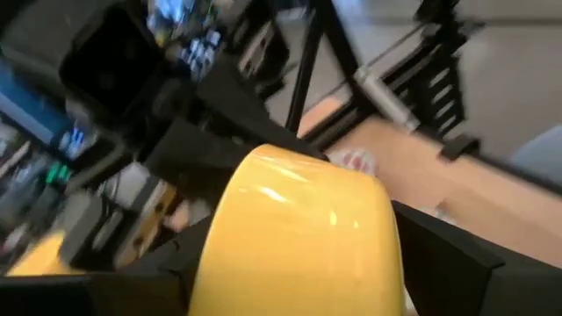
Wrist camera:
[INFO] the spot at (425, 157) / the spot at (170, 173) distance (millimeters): 415
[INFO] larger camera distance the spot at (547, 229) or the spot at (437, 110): spot at (437, 110)
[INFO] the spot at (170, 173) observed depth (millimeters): 140
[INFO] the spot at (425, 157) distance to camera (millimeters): 446
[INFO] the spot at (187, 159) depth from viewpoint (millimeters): 140
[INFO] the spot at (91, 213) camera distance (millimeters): 140
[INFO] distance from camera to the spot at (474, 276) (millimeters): 61
